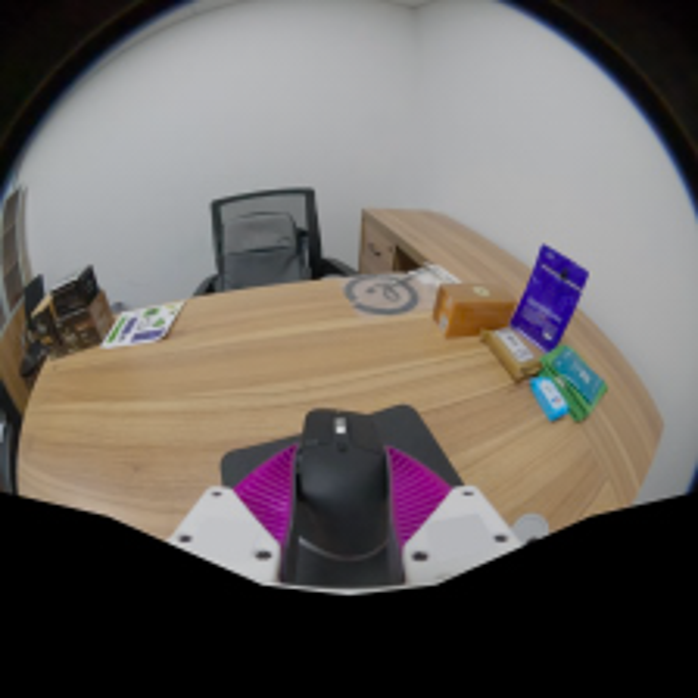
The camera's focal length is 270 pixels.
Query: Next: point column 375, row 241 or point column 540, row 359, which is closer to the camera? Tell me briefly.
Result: Point column 540, row 359.
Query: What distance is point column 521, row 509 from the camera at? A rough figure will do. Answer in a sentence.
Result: It's about 0.23 m away.
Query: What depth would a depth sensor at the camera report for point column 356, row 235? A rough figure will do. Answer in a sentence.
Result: Point column 356, row 235 sits about 1.65 m away.
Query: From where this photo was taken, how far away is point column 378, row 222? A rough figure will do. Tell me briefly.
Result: Approximately 1.09 m.
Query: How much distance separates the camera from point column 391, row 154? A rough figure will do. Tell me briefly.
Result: Somewhere near 1.34 m.
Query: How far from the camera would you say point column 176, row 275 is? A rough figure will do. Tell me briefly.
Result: Somewhere near 1.48 m.
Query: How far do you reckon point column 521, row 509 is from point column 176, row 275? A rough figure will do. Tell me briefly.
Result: Estimated: 1.95 m.
